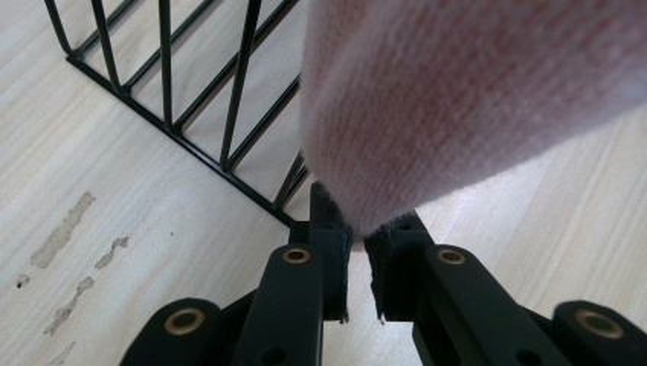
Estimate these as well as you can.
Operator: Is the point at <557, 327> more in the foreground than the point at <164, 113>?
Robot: yes
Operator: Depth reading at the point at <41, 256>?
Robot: ~0.151 m
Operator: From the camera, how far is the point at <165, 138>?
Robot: ~0.164 m
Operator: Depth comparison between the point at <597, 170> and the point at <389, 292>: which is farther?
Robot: the point at <597, 170>
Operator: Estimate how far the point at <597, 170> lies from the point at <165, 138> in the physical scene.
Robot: ~0.229 m
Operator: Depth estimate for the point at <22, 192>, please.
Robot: ~0.156 m
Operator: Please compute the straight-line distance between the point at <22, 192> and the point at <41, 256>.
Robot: ~0.032 m
